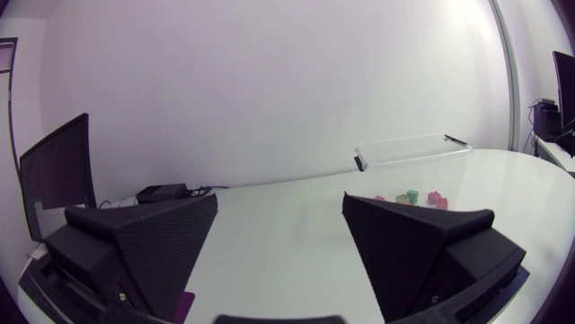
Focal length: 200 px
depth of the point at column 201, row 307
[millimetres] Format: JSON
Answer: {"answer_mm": 272}
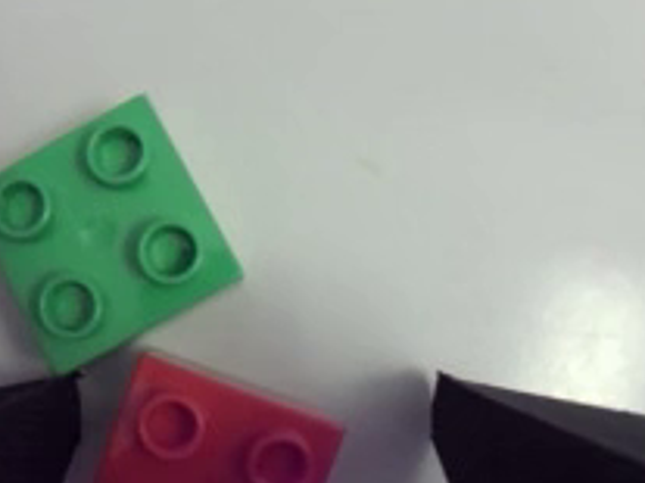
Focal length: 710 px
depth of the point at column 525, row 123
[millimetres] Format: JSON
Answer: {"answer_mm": 128}
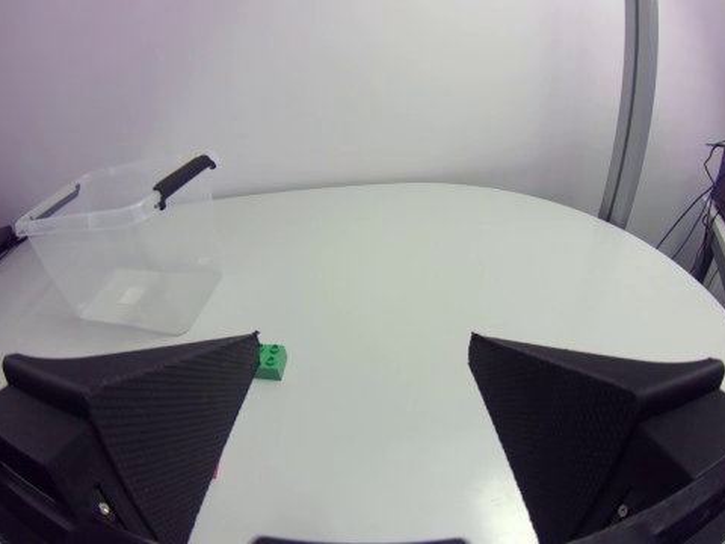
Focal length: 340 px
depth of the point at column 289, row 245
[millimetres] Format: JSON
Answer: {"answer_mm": 536}
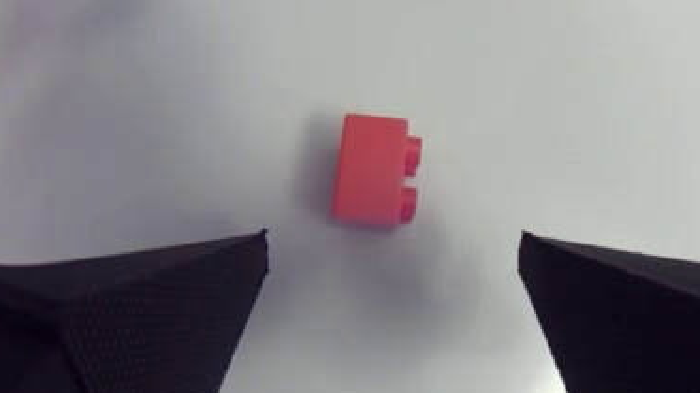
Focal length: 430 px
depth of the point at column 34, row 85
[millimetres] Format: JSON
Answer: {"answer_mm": 175}
